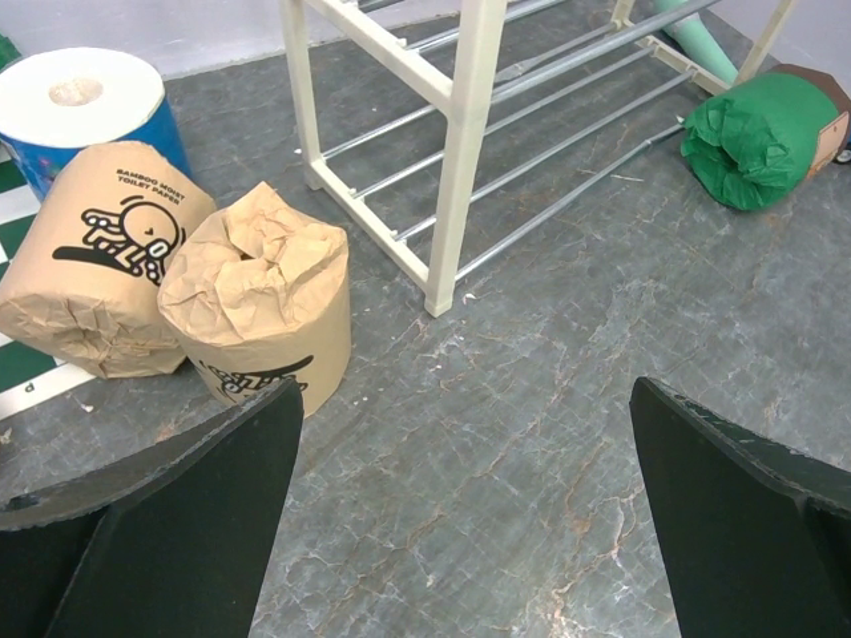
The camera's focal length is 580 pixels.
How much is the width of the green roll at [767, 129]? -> 4.1 in
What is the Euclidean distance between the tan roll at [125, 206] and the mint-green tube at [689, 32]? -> 25.9 in
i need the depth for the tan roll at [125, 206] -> 13.8 in
